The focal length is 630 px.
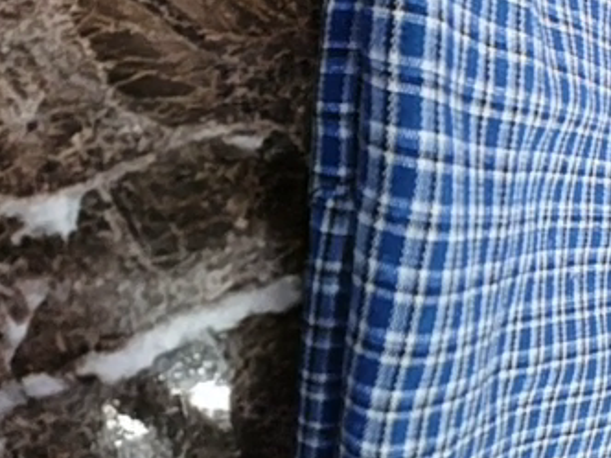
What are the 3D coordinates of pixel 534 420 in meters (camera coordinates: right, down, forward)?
(0.047, 0.039, 0.120)

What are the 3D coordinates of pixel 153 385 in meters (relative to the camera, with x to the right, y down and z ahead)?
(-0.024, 0.024, 0.094)

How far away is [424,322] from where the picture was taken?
87 mm

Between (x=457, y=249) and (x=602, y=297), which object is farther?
(x=602, y=297)

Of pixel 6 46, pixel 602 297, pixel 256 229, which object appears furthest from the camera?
pixel 602 297

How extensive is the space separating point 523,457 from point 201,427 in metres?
0.068

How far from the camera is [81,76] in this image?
8.2cm

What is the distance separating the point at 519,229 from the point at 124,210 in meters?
0.065

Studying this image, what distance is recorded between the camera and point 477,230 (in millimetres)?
93

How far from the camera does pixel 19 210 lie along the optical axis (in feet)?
0.261

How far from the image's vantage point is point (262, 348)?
104mm

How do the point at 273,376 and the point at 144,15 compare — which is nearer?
the point at 144,15

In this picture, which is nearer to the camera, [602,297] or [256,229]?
[256,229]

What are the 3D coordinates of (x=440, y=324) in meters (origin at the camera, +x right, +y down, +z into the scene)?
(0.020, 0.014, 0.089)

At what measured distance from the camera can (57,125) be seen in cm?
8.1

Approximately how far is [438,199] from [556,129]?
37mm

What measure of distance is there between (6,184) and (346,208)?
0.049m

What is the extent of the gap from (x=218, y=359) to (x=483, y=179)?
1.98 inches

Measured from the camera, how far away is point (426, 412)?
0.093 meters

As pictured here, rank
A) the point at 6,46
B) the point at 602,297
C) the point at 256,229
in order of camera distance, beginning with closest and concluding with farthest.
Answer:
the point at 6,46 → the point at 256,229 → the point at 602,297

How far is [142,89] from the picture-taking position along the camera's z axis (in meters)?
0.087

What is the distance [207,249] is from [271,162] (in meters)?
0.017

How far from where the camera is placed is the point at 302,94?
102 mm
